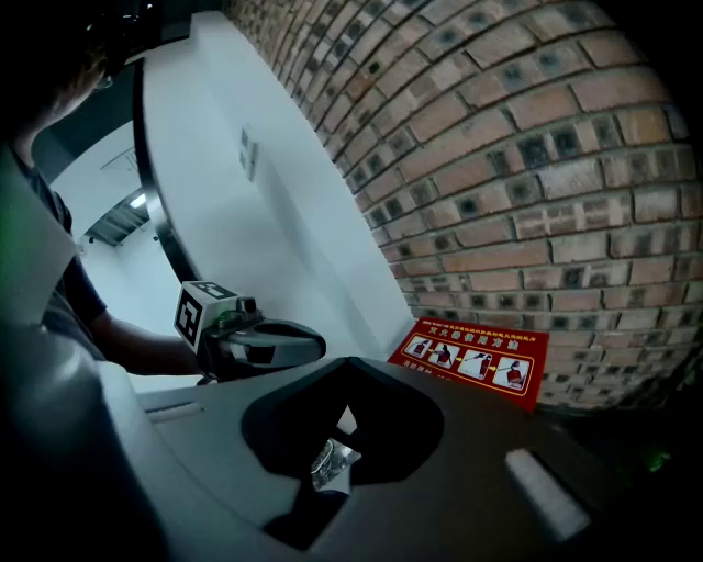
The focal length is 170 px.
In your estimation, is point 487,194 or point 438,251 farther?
point 438,251

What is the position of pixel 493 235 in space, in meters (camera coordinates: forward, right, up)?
(0.269, 0.284, 0.088)

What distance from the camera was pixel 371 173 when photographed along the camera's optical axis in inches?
15.42

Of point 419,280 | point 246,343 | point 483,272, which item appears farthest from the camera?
point 419,280

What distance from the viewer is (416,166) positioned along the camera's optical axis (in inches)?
11.95

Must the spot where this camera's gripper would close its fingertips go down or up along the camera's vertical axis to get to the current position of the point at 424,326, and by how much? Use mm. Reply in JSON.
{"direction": "down", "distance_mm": 101}

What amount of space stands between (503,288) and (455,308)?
156 millimetres

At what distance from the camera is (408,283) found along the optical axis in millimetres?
523

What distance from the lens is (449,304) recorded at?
1.454 ft

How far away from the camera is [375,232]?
1.648ft

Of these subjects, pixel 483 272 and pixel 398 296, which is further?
pixel 398 296

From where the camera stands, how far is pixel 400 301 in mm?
569

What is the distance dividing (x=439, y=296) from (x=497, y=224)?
25.9 cm

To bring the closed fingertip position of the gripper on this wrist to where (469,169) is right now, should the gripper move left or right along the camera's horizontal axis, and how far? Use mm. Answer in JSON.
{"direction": "right", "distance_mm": 224}

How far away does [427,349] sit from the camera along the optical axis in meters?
0.437

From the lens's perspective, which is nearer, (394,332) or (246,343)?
(246,343)

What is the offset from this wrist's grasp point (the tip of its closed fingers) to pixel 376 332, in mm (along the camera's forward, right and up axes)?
(427, 86, -123)

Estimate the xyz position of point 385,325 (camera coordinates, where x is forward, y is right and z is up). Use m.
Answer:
(0.548, 0.111, -0.158)

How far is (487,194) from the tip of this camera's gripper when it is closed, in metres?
0.357

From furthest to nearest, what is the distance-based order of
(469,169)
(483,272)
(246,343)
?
1. (483,272)
2. (469,169)
3. (246,343)

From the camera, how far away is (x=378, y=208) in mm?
443

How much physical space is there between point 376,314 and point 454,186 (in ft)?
1.363

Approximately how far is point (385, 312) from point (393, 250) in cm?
20.6

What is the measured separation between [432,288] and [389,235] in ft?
0.657

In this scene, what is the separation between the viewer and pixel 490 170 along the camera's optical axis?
211 mm

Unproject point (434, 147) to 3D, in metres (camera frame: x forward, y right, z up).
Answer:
(0.256, 0.161, 0.258)

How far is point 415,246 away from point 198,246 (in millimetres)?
665
